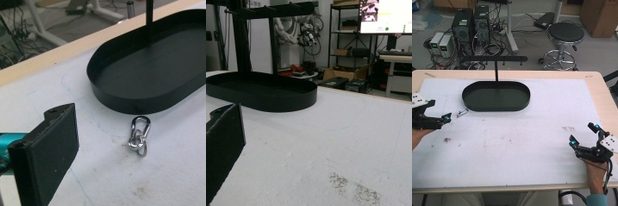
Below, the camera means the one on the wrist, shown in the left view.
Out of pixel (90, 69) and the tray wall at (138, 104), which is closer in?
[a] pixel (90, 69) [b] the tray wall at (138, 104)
b
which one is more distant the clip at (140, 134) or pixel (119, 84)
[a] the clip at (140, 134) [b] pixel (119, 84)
b
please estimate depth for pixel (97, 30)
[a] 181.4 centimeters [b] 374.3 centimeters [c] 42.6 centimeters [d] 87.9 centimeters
a
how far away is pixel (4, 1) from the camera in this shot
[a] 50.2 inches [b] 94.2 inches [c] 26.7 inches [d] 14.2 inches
b
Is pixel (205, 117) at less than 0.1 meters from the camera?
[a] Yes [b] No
b
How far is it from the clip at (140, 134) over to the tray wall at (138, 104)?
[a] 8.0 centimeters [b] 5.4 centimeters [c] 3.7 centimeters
c
